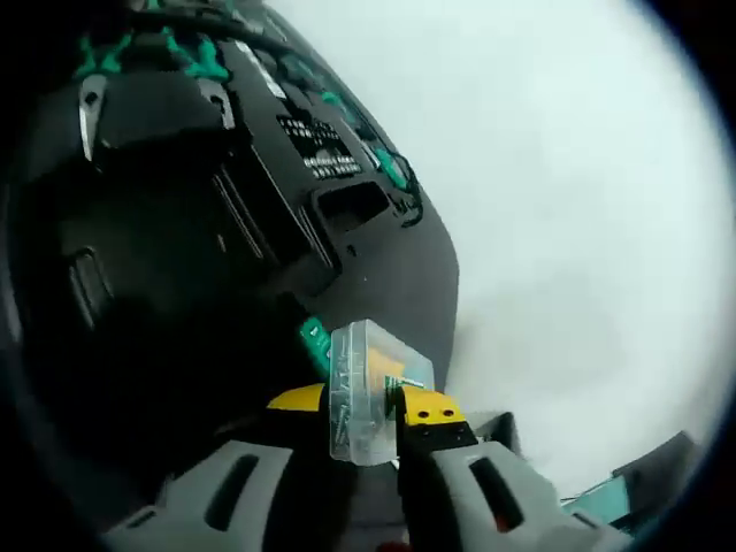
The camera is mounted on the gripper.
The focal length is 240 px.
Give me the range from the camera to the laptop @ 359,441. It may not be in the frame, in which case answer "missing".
missing
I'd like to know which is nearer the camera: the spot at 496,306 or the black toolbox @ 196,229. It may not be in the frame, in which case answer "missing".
the black toolbox @ 196,229
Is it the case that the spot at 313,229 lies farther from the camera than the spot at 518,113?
no
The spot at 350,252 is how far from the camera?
about 130 mm
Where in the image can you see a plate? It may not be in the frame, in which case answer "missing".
missing
